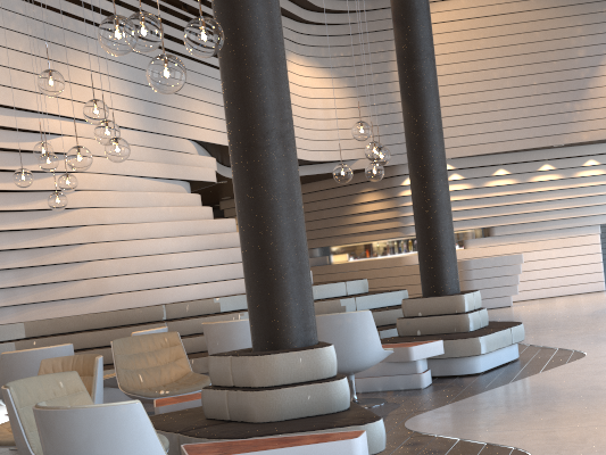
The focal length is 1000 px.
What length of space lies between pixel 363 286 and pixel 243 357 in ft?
21.1

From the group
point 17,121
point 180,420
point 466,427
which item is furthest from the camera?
point 17,121

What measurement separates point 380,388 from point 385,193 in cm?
1000

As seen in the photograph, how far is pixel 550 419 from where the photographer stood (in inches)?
247

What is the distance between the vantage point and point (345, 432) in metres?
4.59

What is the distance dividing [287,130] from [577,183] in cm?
1383

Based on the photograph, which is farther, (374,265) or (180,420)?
(374,265)

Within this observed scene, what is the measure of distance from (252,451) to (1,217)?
19.5 feet

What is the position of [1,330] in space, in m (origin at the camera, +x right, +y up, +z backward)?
(-2.96, -1.02, -9.89)

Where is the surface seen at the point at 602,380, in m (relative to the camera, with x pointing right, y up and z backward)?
(2.32, -1.19, -7.66)

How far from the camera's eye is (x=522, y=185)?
18.3 metres

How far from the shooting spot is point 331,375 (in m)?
5.36

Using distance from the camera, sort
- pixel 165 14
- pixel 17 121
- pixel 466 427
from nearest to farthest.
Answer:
1. pixel 466 427
2. pixel 17 121
3. pixel 165 14

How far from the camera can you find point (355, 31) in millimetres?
17749

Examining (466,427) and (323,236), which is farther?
(323,236)

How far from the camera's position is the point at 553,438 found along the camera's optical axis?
5664 mm

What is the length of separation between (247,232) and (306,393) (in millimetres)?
951

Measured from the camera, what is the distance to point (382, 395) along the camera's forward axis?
8.31 meters

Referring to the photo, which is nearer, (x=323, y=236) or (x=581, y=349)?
(x=581, y=349)

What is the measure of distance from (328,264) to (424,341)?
458 inches

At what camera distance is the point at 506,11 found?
1748 cm

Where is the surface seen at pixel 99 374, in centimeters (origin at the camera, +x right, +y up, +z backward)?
(-120, -87, -592)

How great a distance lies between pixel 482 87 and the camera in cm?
1751
